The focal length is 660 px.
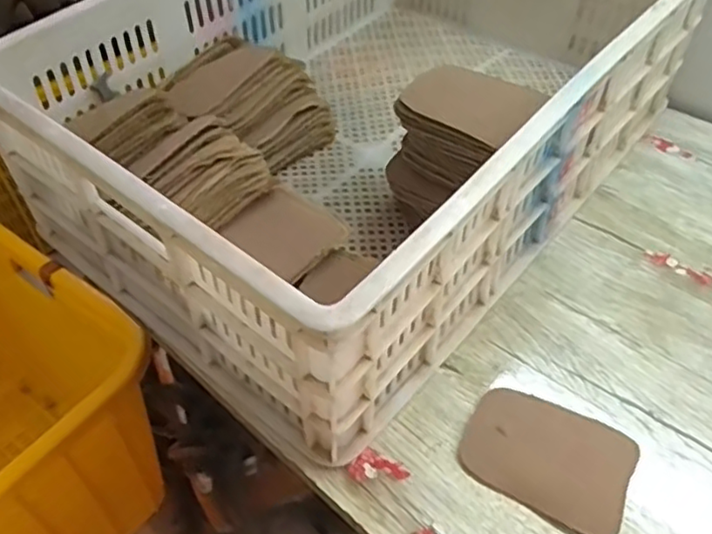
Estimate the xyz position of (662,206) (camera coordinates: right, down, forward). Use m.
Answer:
(0.309, -0.061, 0.689)

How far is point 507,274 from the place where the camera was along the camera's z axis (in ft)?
2.016

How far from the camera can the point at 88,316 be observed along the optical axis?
127.5cm

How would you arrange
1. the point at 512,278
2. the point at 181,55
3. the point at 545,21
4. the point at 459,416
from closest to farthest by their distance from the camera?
the point at 459,416
the point at 512,278
the point at 181,55
the point at 545,21

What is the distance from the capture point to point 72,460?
74.9cm

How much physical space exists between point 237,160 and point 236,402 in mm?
196

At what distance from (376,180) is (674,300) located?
0.304m

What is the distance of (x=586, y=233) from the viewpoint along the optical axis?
661 mm

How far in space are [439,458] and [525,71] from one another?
543 mm

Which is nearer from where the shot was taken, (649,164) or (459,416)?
(459,416)

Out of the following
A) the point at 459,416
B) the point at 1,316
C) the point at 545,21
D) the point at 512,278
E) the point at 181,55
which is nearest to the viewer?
the point at 459,416

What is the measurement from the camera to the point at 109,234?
0.544m

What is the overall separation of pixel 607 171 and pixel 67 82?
1.828ft

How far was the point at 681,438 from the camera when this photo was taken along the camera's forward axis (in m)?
0.507

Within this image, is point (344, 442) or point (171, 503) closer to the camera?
point (344, 442)

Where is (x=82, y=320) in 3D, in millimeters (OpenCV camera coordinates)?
(-538, 105, 1266)

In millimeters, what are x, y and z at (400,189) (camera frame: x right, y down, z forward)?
(40, -72, 617)

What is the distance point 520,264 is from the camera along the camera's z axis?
0.626 m

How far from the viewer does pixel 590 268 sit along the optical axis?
0.631m

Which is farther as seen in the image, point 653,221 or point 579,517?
point 653,221

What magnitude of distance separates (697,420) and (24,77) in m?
0.625

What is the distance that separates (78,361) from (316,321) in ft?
3.555

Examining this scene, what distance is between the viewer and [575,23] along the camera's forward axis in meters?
0.810
